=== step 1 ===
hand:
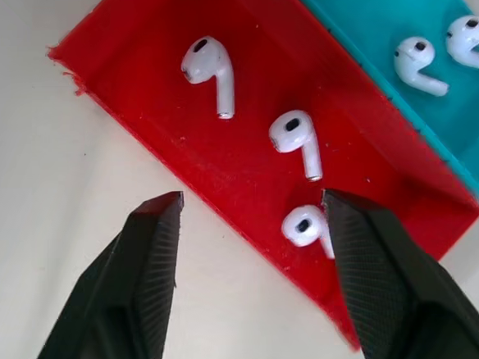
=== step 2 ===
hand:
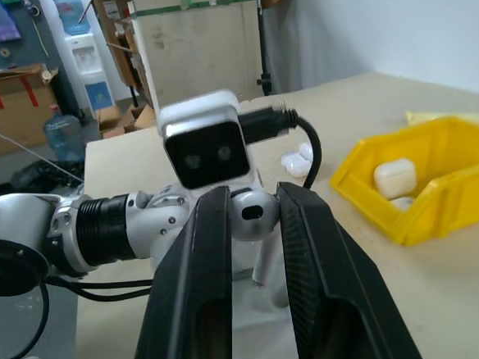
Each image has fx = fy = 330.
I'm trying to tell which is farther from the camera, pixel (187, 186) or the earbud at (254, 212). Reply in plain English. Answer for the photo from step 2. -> That would be pixel (187, 186).
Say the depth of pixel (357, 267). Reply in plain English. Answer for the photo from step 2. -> It's 64 mm away.
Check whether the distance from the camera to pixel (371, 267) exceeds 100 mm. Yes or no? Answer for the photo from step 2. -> no
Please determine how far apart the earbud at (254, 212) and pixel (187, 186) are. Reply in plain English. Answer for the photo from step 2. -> Around 92 mm, point to point.
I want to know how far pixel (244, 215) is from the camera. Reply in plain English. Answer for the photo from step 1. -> Depth: 184 mm.
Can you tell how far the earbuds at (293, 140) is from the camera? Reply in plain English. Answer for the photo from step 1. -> That's 170 mm.
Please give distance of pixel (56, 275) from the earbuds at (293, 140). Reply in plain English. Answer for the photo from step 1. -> About 149 mm, straight-line.
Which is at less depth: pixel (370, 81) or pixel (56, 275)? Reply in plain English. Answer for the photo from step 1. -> Pixel (370, 81) is in front.
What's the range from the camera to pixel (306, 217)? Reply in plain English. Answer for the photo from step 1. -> I'd estimate 180 mm.
